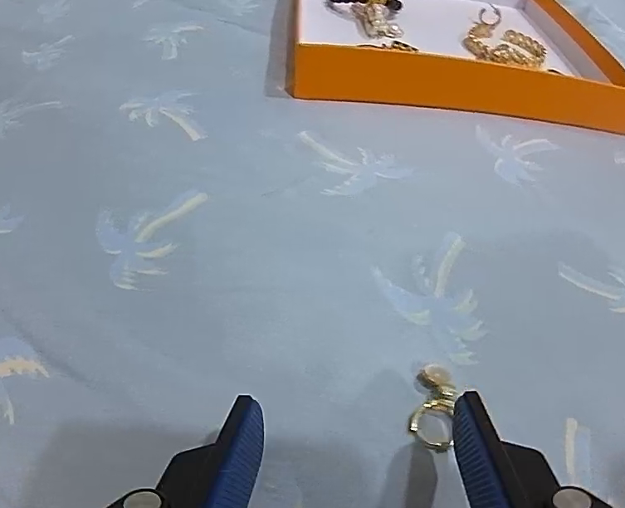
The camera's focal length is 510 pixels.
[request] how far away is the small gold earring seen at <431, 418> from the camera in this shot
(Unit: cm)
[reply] about 13.7 centimetres
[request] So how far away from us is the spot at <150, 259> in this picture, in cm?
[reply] about 17.3 centimetres
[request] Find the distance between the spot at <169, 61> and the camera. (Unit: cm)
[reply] about 28.1 centimetres
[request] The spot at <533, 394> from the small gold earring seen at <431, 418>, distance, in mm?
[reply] about 35 millimetres
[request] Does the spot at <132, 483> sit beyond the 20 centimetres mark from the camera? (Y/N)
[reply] N
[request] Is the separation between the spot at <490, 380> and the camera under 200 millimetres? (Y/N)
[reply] Y
